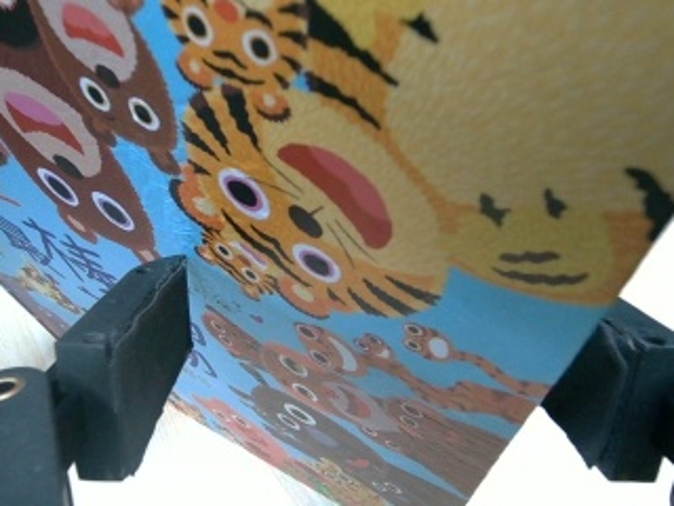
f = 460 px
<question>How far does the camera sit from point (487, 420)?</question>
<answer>Estimated at 9.7 centimeters.</answer>
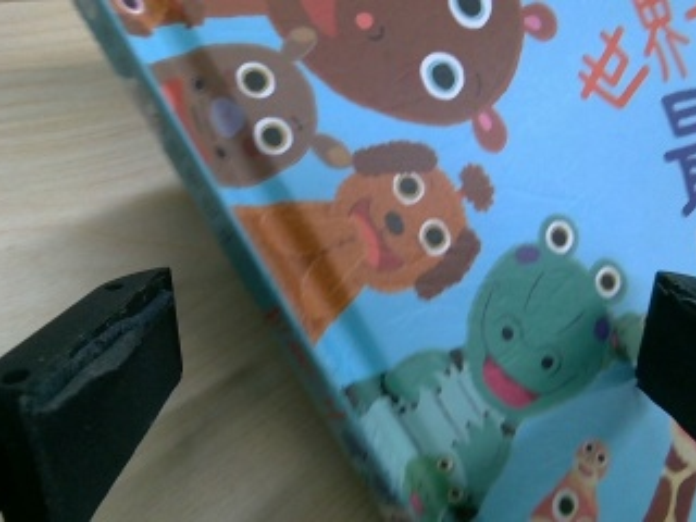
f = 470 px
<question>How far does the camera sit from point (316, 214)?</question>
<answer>Estimated at 7.9 centimeters.</answer>
